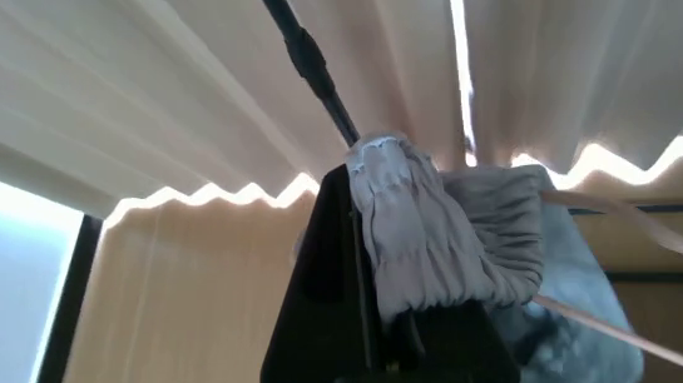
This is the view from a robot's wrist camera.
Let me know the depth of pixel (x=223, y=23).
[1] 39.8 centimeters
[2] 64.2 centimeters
[2]
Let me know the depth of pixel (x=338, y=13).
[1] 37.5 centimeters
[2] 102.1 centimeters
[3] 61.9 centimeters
[3]
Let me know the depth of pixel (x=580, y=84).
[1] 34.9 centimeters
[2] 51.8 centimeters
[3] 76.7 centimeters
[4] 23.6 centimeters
[3]
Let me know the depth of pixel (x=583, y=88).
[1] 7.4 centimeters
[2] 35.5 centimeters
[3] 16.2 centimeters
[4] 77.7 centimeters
[4]
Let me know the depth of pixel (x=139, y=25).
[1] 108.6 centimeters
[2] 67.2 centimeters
[2]
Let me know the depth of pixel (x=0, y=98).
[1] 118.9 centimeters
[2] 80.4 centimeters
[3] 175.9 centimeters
[2]
